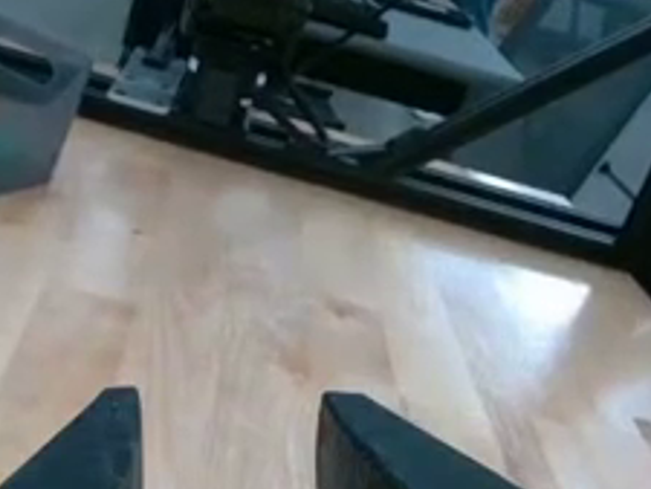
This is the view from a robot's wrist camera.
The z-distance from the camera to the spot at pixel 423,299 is 62 cm.
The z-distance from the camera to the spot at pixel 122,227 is 56 cm.
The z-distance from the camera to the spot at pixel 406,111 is 106 cm.
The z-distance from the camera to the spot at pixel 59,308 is 45 cm.
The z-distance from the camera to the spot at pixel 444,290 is 64 cm.
